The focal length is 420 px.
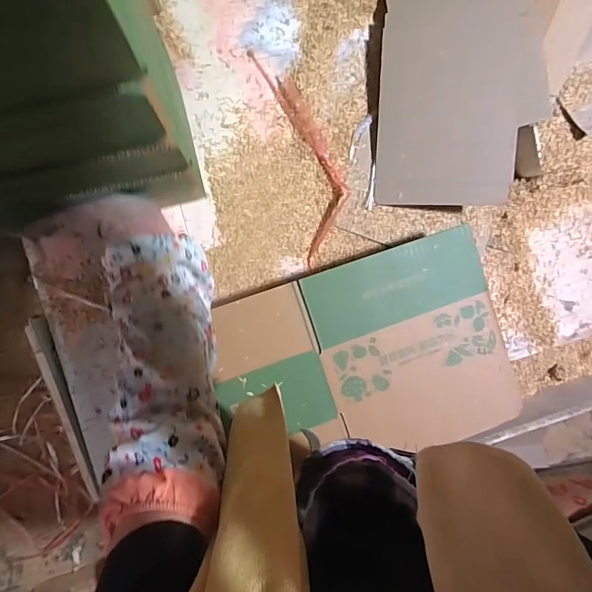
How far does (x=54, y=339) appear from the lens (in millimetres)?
581

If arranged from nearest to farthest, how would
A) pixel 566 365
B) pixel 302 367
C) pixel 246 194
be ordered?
pixel 302 367
pixel 246 194
pixel 566 365

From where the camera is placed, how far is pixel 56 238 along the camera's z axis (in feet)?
1.873

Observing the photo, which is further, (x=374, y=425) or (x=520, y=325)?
(x=520, y=325)

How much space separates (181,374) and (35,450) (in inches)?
46.38

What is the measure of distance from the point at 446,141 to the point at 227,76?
32.4cm

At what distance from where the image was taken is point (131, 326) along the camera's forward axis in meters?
0.384

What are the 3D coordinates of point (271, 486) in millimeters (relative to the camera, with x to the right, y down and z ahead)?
(-17, 132, 288)

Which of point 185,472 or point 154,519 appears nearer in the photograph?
point 154,519

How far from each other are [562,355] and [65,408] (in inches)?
34.45

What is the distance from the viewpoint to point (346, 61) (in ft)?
2.002

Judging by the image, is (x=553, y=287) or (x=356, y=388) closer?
(x=356, y=388)

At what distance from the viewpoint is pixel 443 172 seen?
0.598m

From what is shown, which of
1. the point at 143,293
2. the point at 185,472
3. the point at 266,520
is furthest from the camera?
the point at 143,293

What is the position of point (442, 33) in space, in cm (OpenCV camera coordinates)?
(20.0, -35.9, 56.9)

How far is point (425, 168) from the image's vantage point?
1.972 ft

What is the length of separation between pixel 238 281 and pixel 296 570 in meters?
0.424

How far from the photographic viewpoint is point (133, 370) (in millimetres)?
368

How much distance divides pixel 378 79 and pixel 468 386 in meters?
0.448

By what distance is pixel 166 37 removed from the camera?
0.576 metres

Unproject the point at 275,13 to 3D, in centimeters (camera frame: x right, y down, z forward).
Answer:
(-3.0, -40.2, 59.3)

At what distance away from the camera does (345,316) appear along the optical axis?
0.534m

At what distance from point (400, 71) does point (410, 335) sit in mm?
369
